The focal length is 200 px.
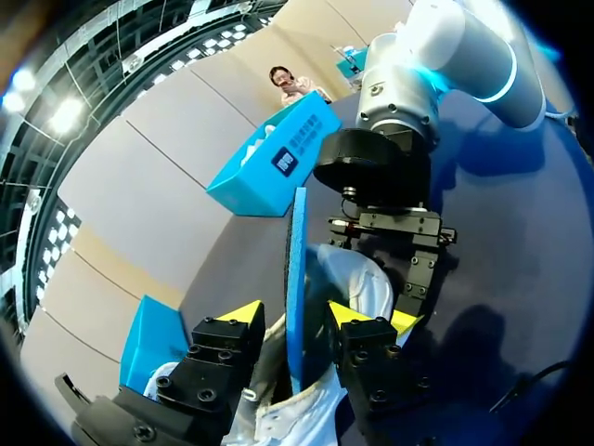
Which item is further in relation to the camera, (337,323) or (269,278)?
(269,278)

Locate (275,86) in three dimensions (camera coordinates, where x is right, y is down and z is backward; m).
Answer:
(-0.238, -1.658, -1.876)

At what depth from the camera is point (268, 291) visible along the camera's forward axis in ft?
1.052

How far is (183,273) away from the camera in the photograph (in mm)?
1345

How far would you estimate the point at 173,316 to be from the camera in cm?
48.6

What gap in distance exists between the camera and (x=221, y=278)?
1.534 ft

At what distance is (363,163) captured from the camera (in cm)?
10.9

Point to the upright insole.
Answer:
[296, 241]

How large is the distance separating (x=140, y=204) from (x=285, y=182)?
131.9 cm

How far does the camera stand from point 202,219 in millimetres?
1448

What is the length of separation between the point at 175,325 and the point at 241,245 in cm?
32.3

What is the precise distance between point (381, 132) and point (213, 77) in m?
2.043

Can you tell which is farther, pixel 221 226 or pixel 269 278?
pixel 221 226

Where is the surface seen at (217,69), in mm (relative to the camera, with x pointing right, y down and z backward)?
(-789, -1607, -1390)

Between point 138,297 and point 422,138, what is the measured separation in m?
2.482

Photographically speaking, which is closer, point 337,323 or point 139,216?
point 337,323

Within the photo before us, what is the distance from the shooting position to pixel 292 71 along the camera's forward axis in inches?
76.25

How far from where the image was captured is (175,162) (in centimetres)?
127.4
